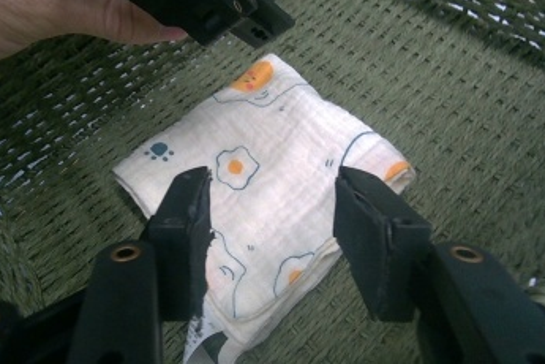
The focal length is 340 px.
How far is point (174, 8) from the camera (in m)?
0.14
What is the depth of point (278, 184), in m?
0.21
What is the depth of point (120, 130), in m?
0.27
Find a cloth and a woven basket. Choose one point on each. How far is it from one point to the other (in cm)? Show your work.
Cloth: pixel (274, 138), depth ≈ 22.1 cm
Woven basket: pixel (446, 59), depth ≈ 25.8 cm
Gap across the image ≈ 14.8 cm
Depth gap = 25.8 - 22.1 = 3.7 cm
Total distance = √(gap across the image² + depth gap²) = √(14.8² + 3.7²) = 15.3 cm
